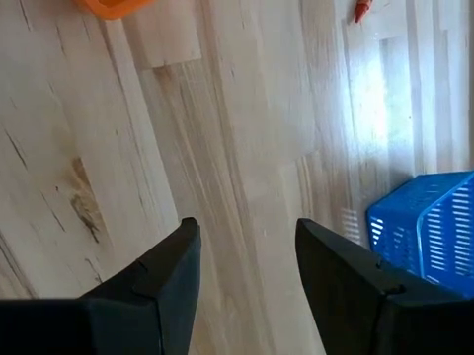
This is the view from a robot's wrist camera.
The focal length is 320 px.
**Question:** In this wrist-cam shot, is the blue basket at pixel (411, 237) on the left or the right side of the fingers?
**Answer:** Right.

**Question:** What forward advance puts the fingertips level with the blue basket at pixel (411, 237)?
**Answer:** 135 mm.

